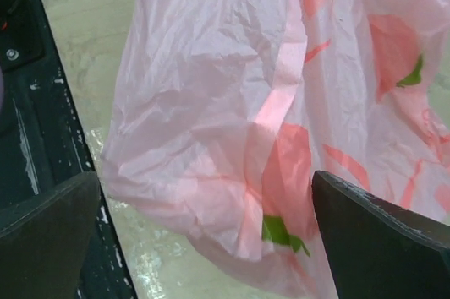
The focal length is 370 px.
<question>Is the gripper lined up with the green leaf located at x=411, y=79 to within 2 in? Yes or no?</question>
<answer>no</answer>
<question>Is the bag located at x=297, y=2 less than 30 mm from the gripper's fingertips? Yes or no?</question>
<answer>no</answer>
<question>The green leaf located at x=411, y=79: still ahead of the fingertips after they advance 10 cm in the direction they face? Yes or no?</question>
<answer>no</answer>
